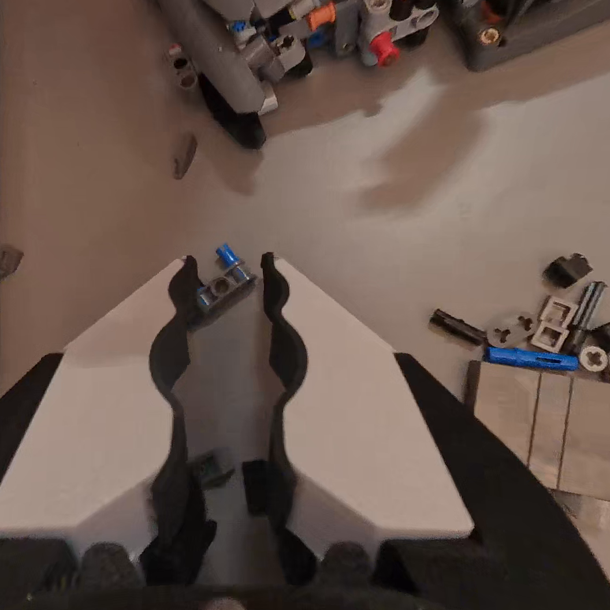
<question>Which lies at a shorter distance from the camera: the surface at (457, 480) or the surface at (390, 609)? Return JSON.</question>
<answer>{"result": "surface at (390, 609)"}</answer>
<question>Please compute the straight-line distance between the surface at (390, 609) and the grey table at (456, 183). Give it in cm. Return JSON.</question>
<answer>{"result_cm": 14}</answer>
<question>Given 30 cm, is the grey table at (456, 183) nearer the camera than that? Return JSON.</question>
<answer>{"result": true}</answer>
